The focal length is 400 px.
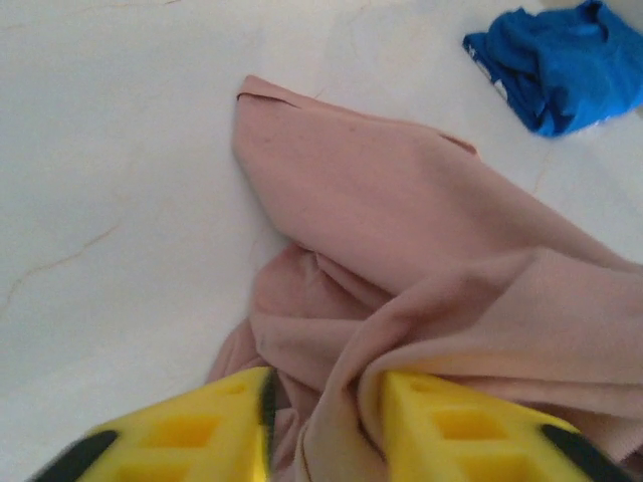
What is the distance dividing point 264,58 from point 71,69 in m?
0.17

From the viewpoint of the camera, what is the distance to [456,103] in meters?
0.44

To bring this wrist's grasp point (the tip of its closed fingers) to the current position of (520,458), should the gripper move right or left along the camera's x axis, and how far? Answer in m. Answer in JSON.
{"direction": "right", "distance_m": 0.028}

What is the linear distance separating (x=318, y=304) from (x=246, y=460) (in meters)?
0.21

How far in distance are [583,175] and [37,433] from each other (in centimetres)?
54.5

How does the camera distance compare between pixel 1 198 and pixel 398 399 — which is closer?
pixel 398 399

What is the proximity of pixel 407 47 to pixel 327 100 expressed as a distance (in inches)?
5.55

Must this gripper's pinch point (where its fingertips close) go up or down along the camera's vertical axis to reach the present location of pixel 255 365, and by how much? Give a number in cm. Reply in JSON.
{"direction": "down", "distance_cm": 4.6}

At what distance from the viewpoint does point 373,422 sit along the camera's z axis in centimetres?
9.2

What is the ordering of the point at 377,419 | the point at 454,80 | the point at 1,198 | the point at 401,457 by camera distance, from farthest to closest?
the point at 454,80
the point at 1,198
the point at 377,419
the point at 401,457

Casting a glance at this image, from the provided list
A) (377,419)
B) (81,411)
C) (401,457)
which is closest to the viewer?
(401,457)

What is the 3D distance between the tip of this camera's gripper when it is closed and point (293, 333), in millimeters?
154

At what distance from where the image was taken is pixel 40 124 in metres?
0.31

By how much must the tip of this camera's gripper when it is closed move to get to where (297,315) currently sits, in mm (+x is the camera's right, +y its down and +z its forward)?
(-18, 17, 181)

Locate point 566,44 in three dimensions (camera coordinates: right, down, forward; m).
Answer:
(0.276, -0.221, 0.441)

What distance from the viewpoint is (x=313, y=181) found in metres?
0.32

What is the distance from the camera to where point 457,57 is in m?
0.47

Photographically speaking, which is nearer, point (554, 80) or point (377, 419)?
point (377, 419)

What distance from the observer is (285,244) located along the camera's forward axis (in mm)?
320

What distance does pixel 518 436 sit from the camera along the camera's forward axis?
61 mm

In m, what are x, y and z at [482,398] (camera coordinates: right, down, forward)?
(0.030, 0.030, 0.073)

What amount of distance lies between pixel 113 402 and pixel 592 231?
462 millimetres

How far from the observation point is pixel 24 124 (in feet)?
1.00

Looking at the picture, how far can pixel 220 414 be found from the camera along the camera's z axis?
7.1cm

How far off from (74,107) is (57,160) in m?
0.05

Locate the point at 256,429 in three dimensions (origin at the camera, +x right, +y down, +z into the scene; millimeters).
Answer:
(-12, 34, 70)

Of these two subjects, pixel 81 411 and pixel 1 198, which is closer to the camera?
pixel 81 411
